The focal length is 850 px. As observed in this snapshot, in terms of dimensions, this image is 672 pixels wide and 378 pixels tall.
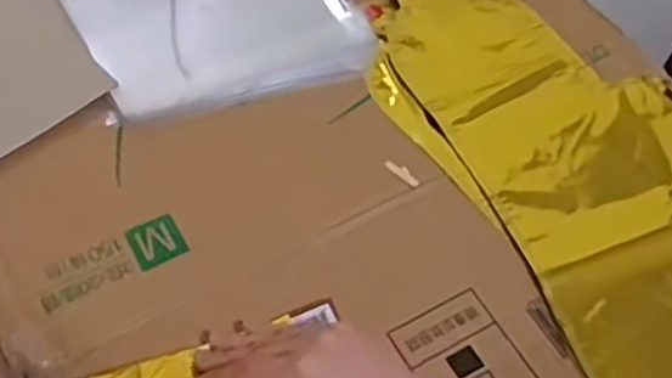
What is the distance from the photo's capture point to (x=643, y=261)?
1.947 feet

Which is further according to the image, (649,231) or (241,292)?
(649,231)

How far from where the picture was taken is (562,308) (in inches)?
22.00

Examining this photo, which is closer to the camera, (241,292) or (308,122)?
(241,292)

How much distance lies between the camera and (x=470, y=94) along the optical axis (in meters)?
0.65

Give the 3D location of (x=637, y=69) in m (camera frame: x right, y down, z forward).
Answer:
(0.238, -0.096, 0.693)

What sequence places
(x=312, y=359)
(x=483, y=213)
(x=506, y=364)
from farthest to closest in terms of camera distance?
1. (x=483, y=213)
2. (x=506, y=364)
3. (x=312, y=359)

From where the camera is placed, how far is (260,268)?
1.809 ft

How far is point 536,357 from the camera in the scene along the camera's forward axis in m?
0.54

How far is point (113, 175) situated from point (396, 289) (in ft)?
0.68

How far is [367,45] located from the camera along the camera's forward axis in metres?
0.66

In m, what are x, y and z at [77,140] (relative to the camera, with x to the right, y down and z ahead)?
(-0.185, -0.035, 0.590)

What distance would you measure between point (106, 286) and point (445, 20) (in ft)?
1.12

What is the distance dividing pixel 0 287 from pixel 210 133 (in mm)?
178

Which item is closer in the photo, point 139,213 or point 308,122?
point 139,213

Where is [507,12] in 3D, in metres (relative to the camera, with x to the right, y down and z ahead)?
(0.137, -0.143, 0.693)

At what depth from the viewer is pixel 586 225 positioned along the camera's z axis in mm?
590

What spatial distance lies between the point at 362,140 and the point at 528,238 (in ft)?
0.43

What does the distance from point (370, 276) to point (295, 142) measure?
0.12m

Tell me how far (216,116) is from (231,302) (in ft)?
0.48

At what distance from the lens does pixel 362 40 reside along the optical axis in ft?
2.17

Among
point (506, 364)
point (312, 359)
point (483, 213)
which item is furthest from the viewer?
point (483, 213)

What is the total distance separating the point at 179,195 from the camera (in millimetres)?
572
